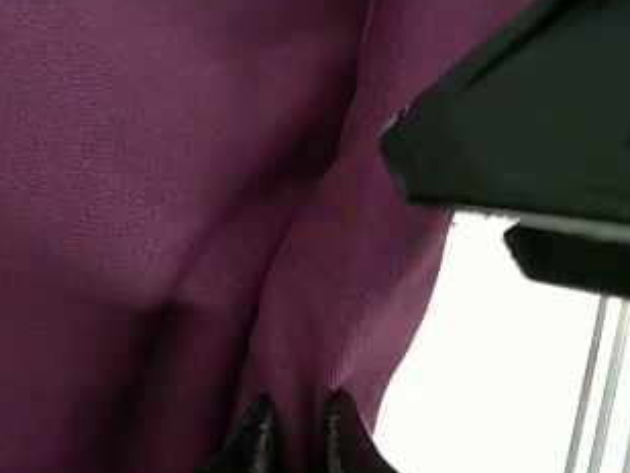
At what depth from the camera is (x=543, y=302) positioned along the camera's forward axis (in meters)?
0.24

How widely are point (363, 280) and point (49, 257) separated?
2.15 inches

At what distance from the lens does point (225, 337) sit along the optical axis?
145mm

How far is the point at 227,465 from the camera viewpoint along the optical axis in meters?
0.10

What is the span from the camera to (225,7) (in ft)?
0.48

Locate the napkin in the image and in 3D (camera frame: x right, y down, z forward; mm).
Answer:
(9, 223), at (-45, -2, 116)

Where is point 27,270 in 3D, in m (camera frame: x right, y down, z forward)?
(-0.043, 0.005, 0.119)

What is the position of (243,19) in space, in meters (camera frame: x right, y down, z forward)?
(-0.013, -0.039, 0.148)

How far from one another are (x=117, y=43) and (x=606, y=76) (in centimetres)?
7.4

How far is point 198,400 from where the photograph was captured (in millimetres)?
142

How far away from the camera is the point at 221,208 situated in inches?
5.73

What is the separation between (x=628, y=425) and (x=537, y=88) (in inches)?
8.72

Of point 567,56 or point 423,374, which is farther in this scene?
point 423,374

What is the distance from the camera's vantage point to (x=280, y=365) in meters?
0.14

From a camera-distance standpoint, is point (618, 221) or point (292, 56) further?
point (292, 56)

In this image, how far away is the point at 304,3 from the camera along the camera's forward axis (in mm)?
158

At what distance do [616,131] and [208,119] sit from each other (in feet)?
0.23

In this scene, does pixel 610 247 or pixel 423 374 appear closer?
pixel 610 247
